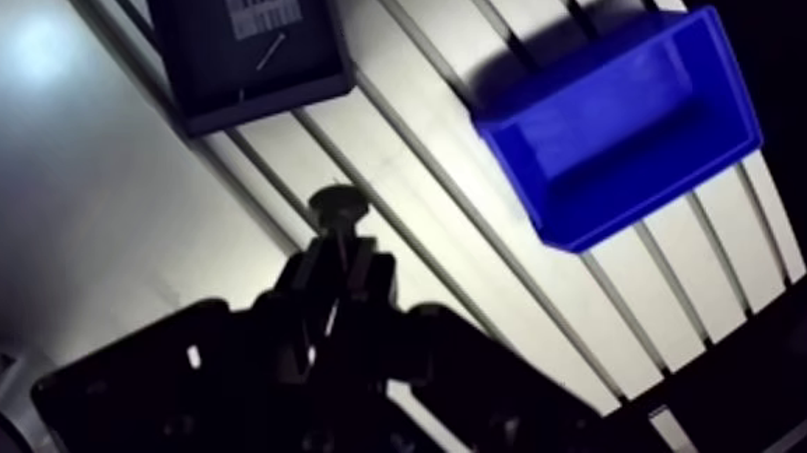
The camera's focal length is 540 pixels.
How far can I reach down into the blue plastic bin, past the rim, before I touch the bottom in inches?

About 2.8 inches

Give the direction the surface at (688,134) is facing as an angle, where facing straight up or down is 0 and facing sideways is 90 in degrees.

About 82 degrees

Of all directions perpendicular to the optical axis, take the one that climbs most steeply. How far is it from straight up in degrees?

About 67 degrees

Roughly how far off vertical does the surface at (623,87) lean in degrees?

About 89 degrees

